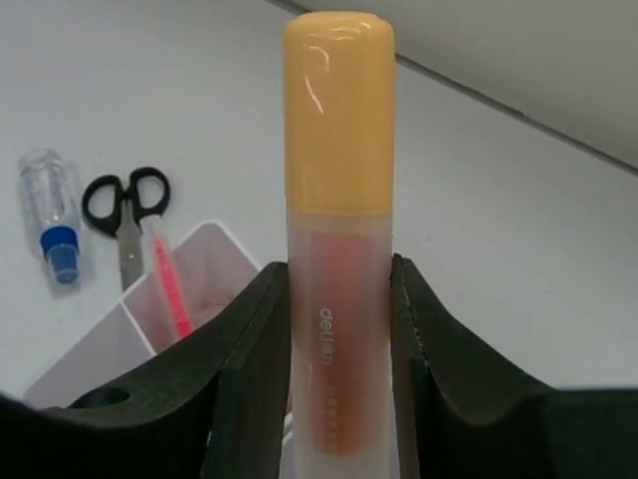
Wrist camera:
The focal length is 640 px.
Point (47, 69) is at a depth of 0.630 m.
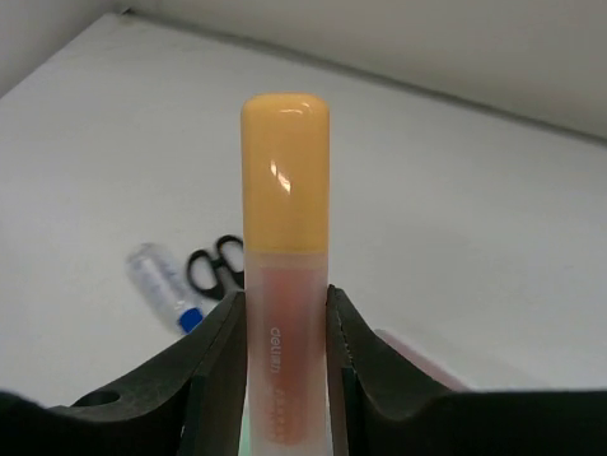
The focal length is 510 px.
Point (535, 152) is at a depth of 0.496 m.
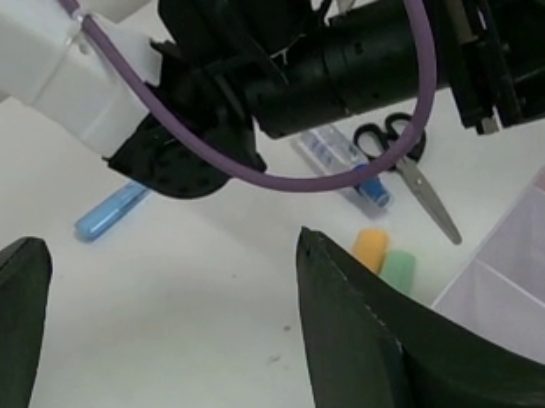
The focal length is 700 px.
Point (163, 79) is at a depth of 0.379 m.
